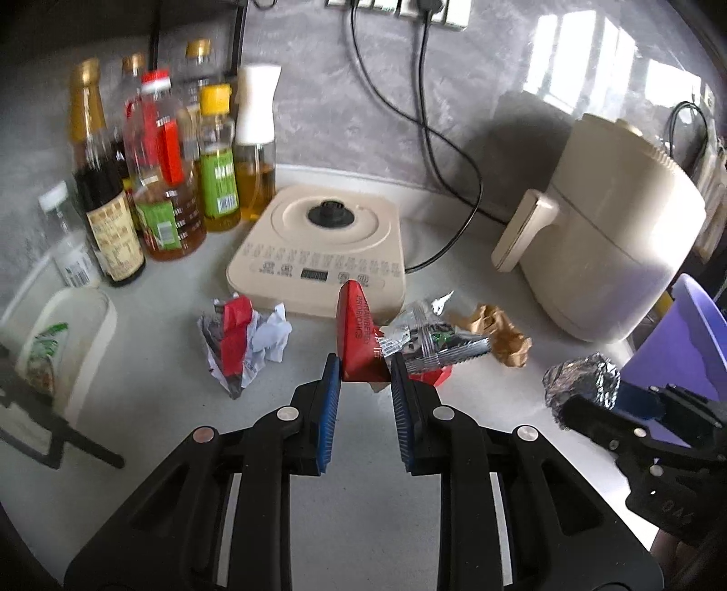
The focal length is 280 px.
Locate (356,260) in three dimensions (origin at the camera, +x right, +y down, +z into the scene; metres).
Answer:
(-0.006, -0.031, 0.277)

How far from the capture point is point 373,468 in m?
0.16

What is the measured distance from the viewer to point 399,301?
0.24 meters

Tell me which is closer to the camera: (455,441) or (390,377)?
(455,441)

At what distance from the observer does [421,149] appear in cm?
35.4

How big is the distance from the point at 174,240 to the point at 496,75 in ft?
1.51

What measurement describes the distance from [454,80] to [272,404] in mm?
419

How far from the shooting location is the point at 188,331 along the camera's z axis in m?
0.21

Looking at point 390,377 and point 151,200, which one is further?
point 151,200

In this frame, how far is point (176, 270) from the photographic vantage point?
265 mm

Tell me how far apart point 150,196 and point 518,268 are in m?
0.48

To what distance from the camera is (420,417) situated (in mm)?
78

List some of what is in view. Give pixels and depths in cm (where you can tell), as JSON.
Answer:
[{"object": "pale table", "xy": [363, 522], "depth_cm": 13.4}, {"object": "counter", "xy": [150, 363], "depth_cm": 18.3}, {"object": "cream induction cooker", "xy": [317, 245], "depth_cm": 28.6}, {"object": "cream air fryer", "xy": [609, 227]}, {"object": "red wrapper", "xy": [358, 339], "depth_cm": 12.2}]

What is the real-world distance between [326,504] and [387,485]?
0.140 feet

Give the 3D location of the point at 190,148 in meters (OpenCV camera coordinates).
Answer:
(-0.191, -0.160, 0.237)

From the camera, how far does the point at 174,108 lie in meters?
0.18

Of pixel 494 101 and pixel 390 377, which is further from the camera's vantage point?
pixel 494 101

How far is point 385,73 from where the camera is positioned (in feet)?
0.92
